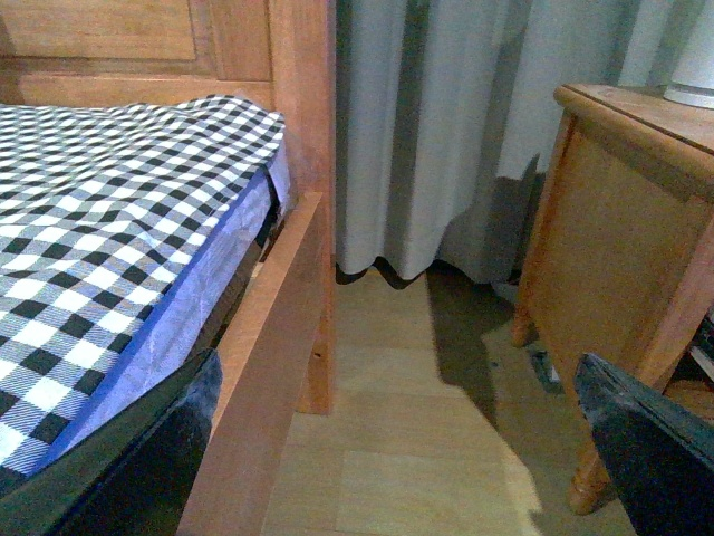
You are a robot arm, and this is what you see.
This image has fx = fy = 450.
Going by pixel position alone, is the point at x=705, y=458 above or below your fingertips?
below
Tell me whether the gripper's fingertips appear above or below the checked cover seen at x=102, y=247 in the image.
below
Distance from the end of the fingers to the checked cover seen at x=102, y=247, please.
7 inches
